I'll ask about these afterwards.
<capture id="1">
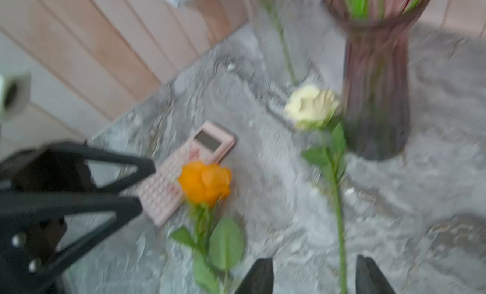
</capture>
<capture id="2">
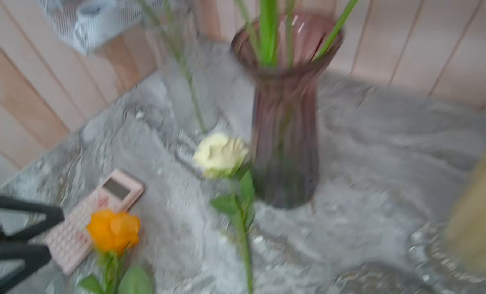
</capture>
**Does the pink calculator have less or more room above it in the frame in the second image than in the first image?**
more

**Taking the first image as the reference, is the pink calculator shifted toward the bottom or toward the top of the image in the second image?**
toward the bottom

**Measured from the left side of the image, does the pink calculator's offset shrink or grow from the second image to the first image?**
grow

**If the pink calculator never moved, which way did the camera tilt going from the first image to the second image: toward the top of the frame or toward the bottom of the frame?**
toward the top of the frame

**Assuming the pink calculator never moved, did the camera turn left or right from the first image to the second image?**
right

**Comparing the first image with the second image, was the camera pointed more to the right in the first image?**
no

